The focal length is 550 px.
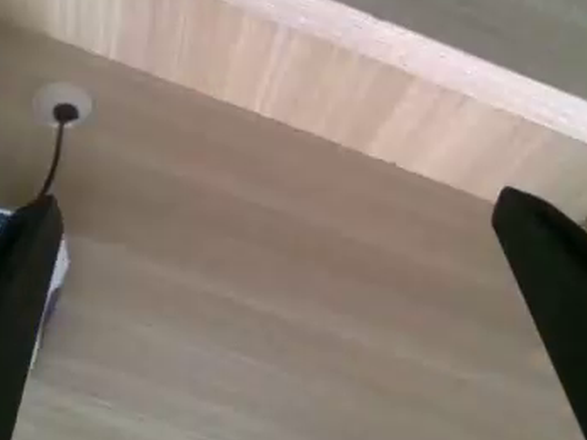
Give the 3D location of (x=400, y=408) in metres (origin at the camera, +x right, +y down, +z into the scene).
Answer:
(0.091, 0.163, 0.484)

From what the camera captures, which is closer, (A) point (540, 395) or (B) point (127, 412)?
(B) point (127, 412)

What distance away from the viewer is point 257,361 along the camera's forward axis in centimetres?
45.6

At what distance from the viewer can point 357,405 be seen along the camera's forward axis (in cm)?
47.1

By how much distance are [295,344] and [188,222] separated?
14.3 cm

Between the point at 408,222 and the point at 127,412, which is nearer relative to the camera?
the point at 127,412

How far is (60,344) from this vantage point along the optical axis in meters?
0.40

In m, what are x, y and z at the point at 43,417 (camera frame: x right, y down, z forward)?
(-0.180, 0.142, 0.375)

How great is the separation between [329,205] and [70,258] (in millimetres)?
252

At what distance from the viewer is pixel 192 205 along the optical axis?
19.70 inches

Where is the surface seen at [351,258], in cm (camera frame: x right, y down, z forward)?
(5.3, 3.7, 53.7)

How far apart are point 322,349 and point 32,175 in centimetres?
29.6

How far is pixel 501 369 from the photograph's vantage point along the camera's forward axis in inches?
21.72

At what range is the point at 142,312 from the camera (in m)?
0.44

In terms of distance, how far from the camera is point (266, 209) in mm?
528

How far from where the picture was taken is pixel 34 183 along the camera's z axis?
0.46 meters

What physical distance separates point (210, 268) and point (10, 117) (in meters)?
0.23

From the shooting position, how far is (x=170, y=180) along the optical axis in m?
0.51

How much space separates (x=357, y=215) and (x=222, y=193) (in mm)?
139

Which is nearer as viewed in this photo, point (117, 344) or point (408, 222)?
point (117, 344)

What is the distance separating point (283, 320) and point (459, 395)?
0.589 ft
